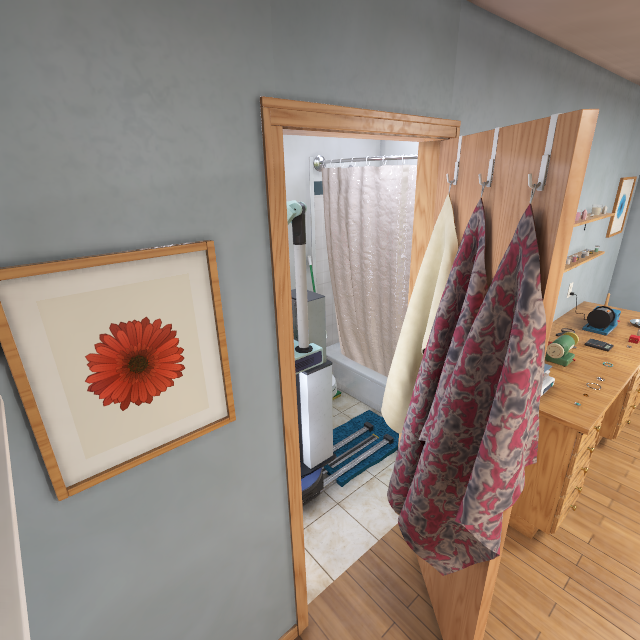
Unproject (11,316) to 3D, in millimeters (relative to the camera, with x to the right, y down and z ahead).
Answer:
(-574, -7, 697)

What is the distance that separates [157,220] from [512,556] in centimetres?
230.4

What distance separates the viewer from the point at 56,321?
2.443 ft

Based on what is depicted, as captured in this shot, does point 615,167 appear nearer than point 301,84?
No

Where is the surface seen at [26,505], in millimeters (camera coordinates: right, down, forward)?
(-634, 401, 809)

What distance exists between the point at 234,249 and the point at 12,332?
0.490 meters

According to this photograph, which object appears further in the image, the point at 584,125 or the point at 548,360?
the point at 548,360

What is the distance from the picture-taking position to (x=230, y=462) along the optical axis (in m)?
1.150

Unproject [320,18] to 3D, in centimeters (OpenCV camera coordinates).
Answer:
(0.1, -77.0, 95.5)

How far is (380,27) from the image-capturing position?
1.085 metres

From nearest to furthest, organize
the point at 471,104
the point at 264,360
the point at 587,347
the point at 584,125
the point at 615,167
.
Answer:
the point at 584,125 < the point at 264,360 < the point at 471,104 < the point at 587,347 < the point at 615,167

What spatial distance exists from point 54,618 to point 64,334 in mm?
731

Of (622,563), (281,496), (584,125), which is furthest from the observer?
(622,563)

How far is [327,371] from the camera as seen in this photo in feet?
6.862

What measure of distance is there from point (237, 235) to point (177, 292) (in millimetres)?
212

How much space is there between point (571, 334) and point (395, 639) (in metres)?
1.895

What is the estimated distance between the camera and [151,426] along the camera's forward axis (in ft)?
3.070

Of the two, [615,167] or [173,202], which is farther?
[615,167]

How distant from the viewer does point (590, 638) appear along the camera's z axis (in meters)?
1.616

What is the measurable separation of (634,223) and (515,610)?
350.9 cm

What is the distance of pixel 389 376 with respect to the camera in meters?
1.615

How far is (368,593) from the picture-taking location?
1809 millimetres

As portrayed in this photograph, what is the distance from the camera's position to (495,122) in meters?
1.613
